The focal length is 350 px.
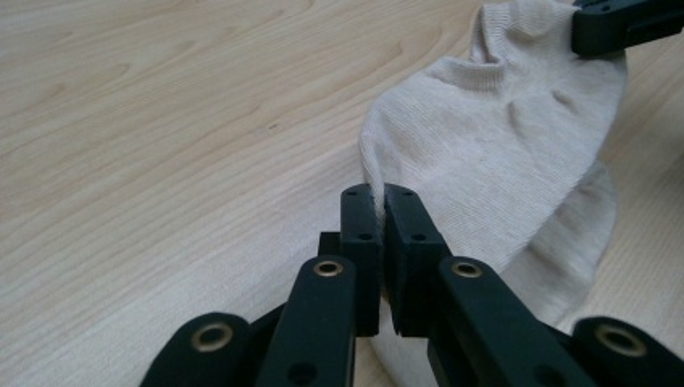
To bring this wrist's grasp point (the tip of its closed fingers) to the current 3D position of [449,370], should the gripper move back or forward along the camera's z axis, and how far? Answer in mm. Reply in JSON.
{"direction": "back", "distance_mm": 47}

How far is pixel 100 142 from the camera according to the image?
0.679ft

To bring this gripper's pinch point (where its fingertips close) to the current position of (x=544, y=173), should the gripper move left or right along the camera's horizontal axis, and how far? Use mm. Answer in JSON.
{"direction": "right", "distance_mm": 63}

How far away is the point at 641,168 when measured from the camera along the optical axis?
0.739 feet

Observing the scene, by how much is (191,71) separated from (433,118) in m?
0.191

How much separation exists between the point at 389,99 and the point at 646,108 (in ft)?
0.807

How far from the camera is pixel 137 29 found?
276mm

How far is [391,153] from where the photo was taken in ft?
0.413

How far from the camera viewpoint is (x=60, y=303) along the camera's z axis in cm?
15.3

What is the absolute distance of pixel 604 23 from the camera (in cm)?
15.3

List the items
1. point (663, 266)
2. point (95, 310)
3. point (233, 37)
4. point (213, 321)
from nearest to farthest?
point (213, 321) → point (95, 310) → point (663, 266) → point (233, 37)

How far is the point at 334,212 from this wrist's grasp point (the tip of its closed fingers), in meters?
0.078

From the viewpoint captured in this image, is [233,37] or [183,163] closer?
[183,163]

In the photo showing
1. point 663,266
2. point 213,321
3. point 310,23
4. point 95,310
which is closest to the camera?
point 213,321

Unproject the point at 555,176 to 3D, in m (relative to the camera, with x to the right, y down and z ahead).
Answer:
(0.075, -0.006, 0.123)

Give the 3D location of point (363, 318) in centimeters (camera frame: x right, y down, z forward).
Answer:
(0.5, 2.8, 7.9)

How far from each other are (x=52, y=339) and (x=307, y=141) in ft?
0.507

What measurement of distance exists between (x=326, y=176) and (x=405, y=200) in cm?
11.3

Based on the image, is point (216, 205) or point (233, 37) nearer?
point (216, 205)

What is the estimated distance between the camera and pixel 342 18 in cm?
30.6

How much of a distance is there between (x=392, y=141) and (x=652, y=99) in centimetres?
26.8

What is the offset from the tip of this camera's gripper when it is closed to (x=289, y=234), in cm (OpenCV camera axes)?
(-3.7, 1.3, 6.7)

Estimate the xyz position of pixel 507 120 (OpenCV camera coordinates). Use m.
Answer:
(0.073, -0.033, 0.154)

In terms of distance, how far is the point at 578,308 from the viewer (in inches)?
6.58

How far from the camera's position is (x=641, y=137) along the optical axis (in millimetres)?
243

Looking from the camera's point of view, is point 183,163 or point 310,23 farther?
point 310,23

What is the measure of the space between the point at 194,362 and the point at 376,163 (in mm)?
76
